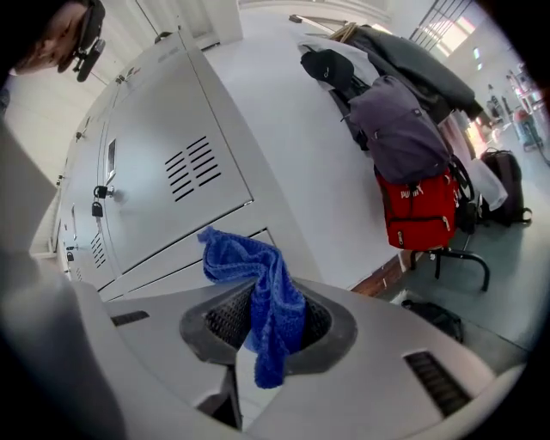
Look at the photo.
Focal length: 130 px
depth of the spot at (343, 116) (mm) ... 531
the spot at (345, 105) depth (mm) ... 478
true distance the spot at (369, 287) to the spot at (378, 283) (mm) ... 57
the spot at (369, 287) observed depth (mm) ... 535
